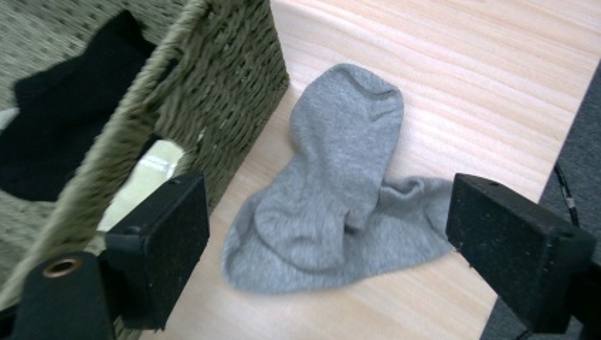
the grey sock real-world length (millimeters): 148
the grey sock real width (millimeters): 63
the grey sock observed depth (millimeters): 216
